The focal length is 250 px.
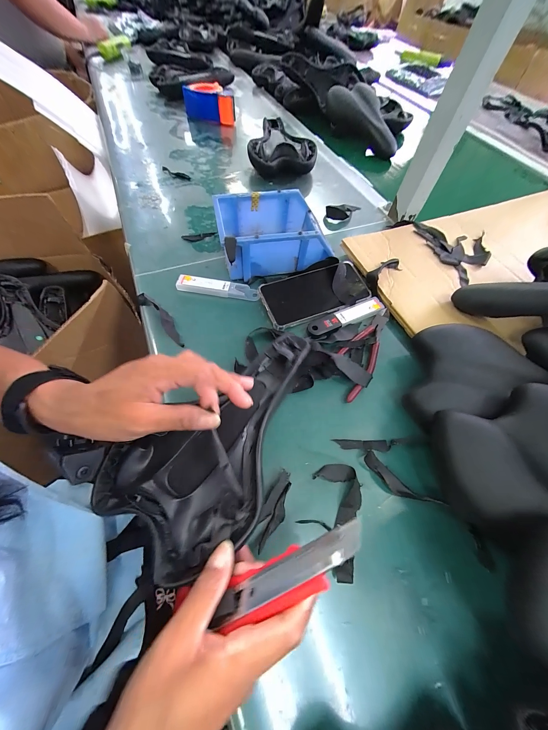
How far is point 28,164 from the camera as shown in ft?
2.497

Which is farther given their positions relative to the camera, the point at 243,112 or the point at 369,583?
the point at 243,112

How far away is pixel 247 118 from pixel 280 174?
53.7 cm

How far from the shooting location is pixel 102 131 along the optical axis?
71.1 cm

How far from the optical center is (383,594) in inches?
9.19

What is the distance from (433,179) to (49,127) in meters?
1.068

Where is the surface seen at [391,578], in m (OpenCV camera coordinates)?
(0.111, 0.201, 0.238)

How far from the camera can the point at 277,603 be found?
6.55 inches

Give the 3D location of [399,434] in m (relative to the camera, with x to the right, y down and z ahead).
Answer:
(0.150, 0.083, 0.305)

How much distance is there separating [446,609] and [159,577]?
25.5 centimetres

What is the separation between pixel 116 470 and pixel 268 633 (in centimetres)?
17.2

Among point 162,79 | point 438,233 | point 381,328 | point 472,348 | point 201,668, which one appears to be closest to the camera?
point 201,668

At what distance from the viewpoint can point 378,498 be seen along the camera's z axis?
27.0 cm

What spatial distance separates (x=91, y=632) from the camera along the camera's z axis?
10.24 inches

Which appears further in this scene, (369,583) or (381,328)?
(381,328)

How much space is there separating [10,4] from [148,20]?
0.470 m

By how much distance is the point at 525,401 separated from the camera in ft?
0.806

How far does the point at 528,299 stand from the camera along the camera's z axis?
0.324 meters

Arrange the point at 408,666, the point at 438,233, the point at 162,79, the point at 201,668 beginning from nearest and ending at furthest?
the point at 201,668 < the point at 408,666 < the point at 438,233 < the point at 162,79

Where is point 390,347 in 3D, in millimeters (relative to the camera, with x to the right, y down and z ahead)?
(166, -24, 363)

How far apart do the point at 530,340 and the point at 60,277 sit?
1.026m

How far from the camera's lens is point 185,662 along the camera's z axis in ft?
0.487
